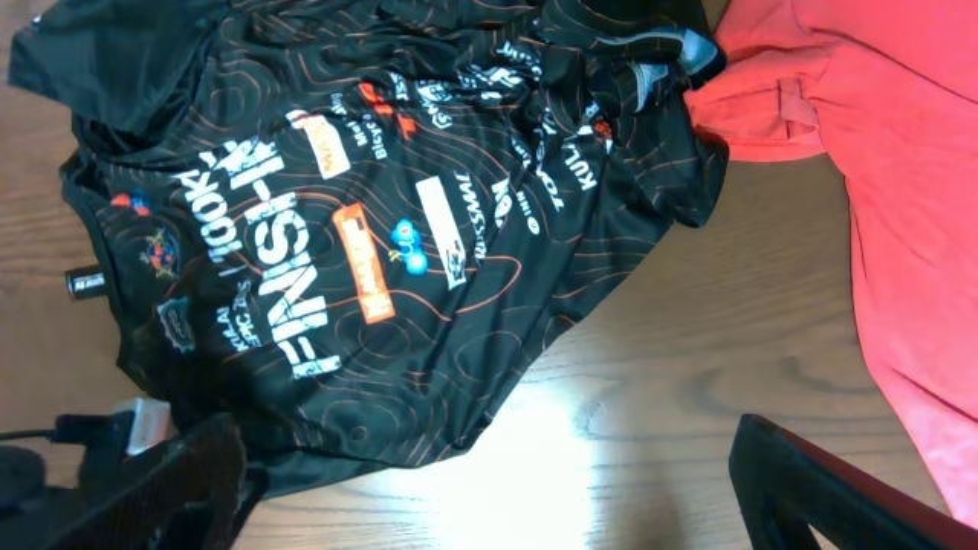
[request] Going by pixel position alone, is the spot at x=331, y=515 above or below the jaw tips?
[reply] In the photo, the spot at x=331, y=515 is below the jaw tips.
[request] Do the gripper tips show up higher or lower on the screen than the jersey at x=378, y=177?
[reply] The gripper tips are lower in the photo.
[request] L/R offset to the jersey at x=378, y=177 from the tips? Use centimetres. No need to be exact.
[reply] Should be 9 cm left.
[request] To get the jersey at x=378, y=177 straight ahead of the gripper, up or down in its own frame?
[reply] It's down.
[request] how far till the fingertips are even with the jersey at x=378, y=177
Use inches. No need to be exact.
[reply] Approximately 13 in.
